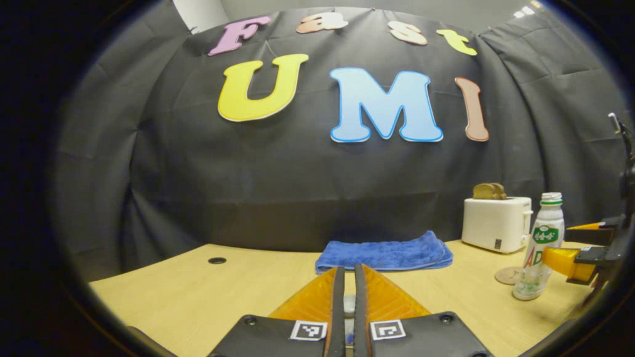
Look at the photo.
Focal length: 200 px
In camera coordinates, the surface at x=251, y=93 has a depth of 64.2 cm.
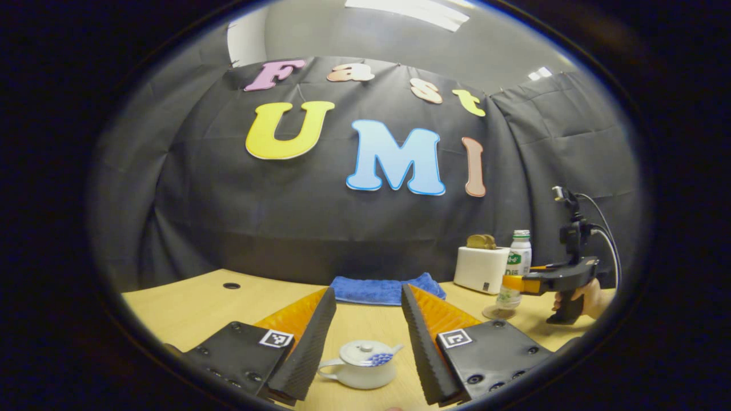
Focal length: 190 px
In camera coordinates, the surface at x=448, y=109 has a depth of 74.0 cm.
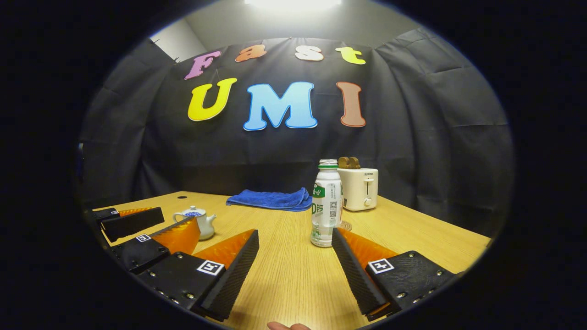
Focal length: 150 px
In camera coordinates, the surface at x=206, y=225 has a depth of 25.9 cm.
